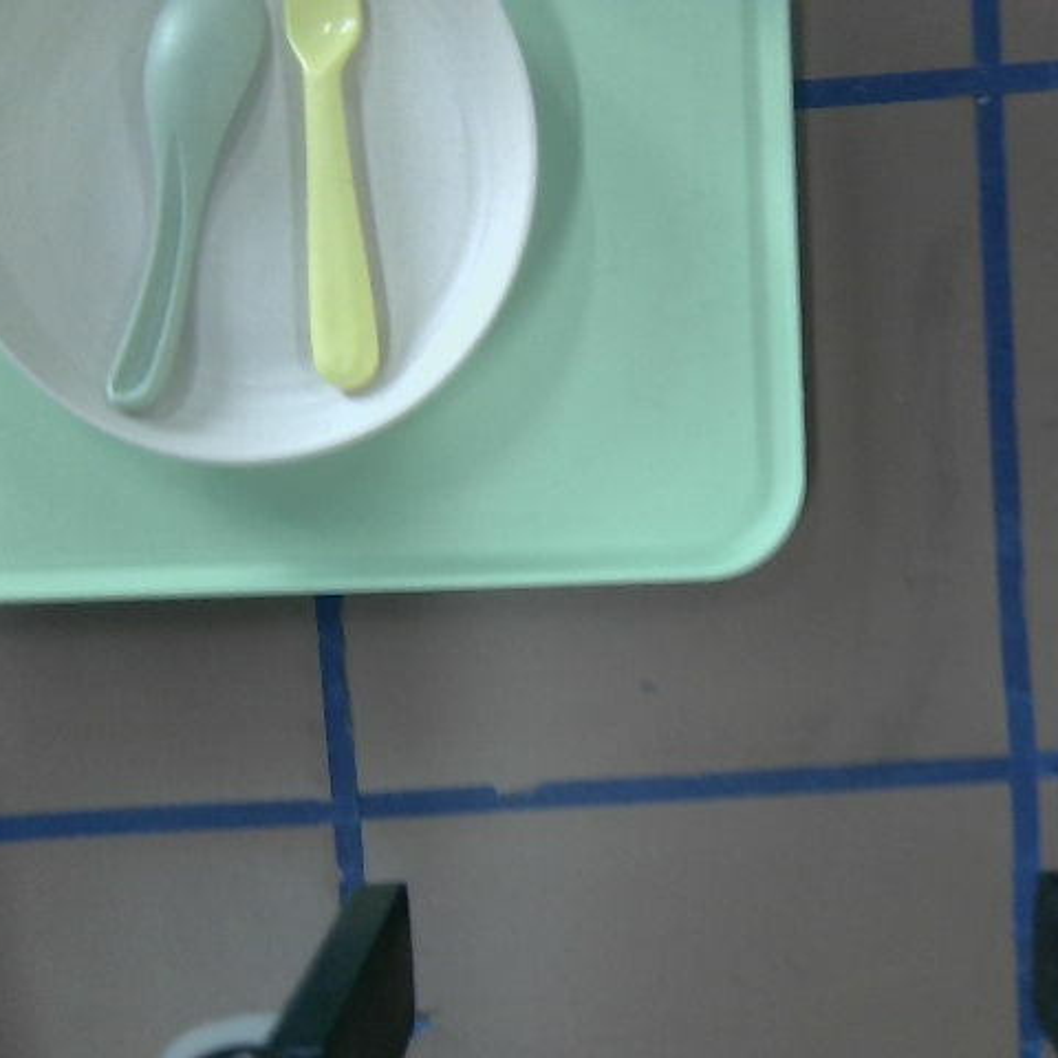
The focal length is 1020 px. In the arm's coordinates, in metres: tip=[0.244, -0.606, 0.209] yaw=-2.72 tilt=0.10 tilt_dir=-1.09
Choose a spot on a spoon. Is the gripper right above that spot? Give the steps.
Spoon: pixel (206, 42)
Going straight down, the gripper lands at: (682, 692)
Error right in the image ≈ -0.154 m
Error up in the image ≈ 0.225 m
Image right, in the arm's axes = (cos(yaw), sin(yaw)) = (cos(-2.72), sin(-2.72)) = (-0.912, -0.409)
Image up, in the arm's axes = (-sin(yaw), cos(yaw)) = (0.409, -0.912)
Move = error right × image right + error up × image up = -0.154 × (-0.912, -0.409) + 0.225 × (0.409, -0.912) = (0.232, -0.142) m
Goal = tip + move = (0.244, -0.606) + (0.232, -0.142) = (0.476, -0.748) m
Length of the move = √(0.232² + (-0.142)²) = 0.272 m
Lined up (within 0.02 m)? 0.272 ≥ 0.02, so no
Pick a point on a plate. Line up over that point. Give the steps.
Plate: pixel (40, 148)
Going straight down, the gripper lands at: (682, 692)
Error right in the image ≈ -0.216 m
Error up in the image ≈ 0.195 m
Image right, in the arm's axes = (cos(yaw), sin(yaw)) = (cos(-2.72), sin(-2.72)) = (-0.912, -0.409)
Image up, in the arm's axes = (-sin(yaw), cos(yaw)) = (0.409, -0.912)
Move = error right × image right + error up × image up = -0.216 × (-0.912, -0.409) + 0.195 × (0.409, -0.912) = (0.277, -0.089) m
Goal = tip + move = (0.244, -0.606) + (0.277, -0.089) = (0.521, -0.695) m
Length of the move = √(0.277² + (-0.089)²) = 0.291 m
Lined up to begin with (within 0.02 m)? 0.291 ≥ 0.02, so no
